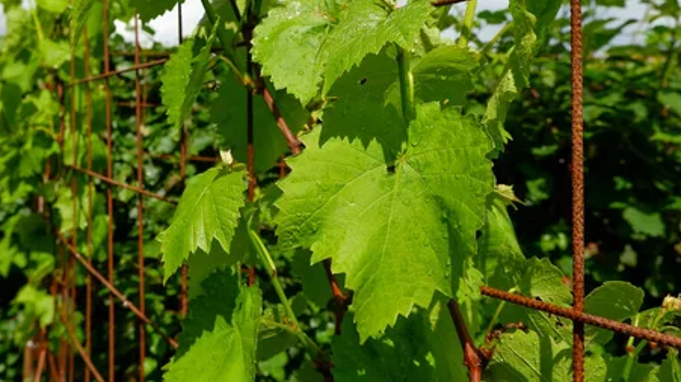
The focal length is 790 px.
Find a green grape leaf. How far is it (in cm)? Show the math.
Position in the image: (391, 213)
Edge pixels: (313, 258), (491, 144)
Size in pixels = sqrt((491 - 313)^2 + (258 - 144)^2) = 211 px
True size ≈ 12.3 cm
Depth = focal length * true size / size in pixels = 790 * 12.3 / 211 = 46.1 cm
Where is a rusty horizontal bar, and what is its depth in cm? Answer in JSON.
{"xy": [598, 322], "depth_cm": 41.8}
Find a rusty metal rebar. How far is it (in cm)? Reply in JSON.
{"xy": [109, 186], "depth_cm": 118.5}
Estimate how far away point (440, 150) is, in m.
0.458
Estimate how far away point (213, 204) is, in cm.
55.7
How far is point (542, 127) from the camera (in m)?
1.469
